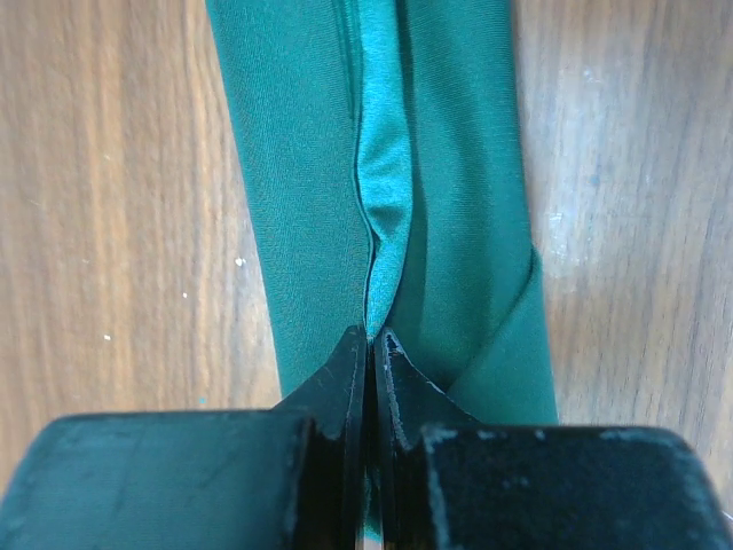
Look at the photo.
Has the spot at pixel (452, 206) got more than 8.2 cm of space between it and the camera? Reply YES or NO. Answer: YES
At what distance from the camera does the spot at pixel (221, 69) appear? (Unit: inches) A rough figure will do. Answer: 6 in
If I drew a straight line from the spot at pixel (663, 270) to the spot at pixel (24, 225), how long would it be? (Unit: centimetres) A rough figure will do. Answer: 26 cm
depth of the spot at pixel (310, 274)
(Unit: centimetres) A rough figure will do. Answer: 16 cm
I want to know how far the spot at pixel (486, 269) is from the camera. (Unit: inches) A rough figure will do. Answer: 6 in
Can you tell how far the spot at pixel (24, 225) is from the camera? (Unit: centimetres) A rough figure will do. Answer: 20 cm
